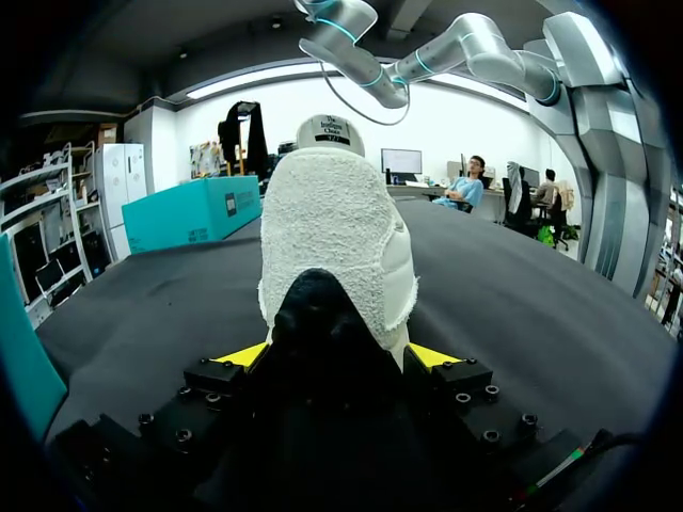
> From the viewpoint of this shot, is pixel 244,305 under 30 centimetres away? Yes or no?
yes
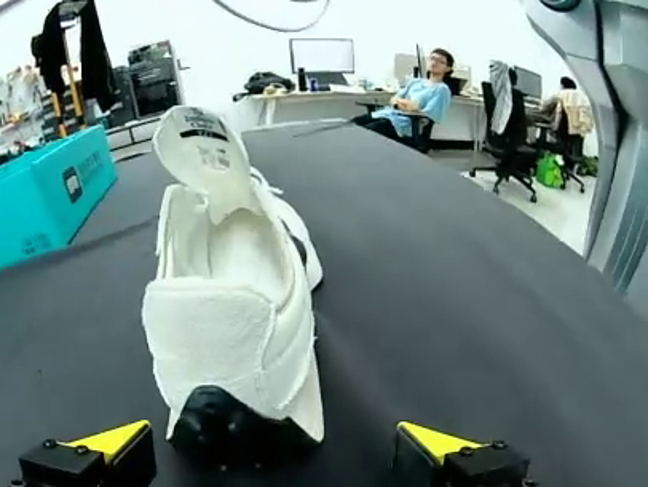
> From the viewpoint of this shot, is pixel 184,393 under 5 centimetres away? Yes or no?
no
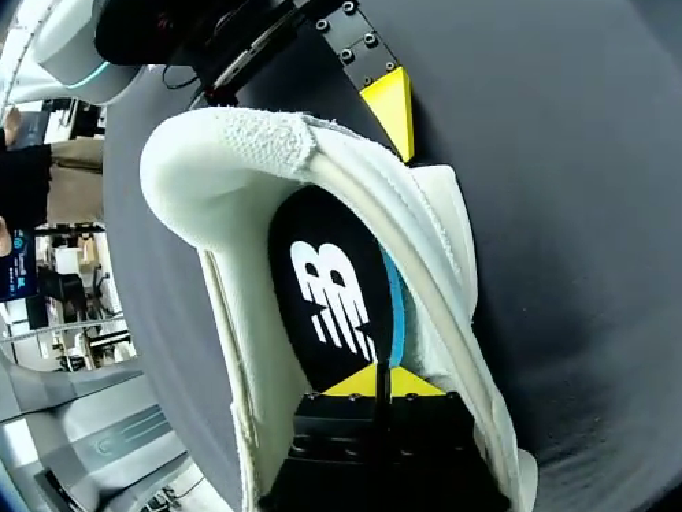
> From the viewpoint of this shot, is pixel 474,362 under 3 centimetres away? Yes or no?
no
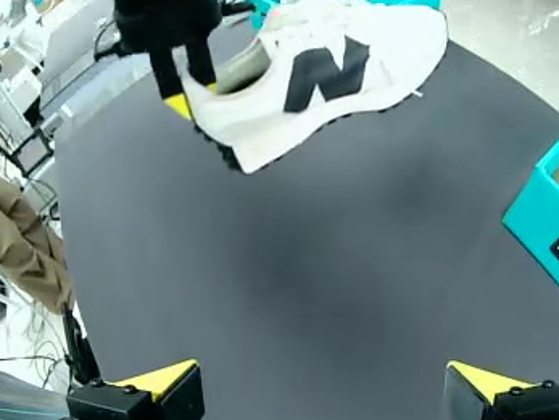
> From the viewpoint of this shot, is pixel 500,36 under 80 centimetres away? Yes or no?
no
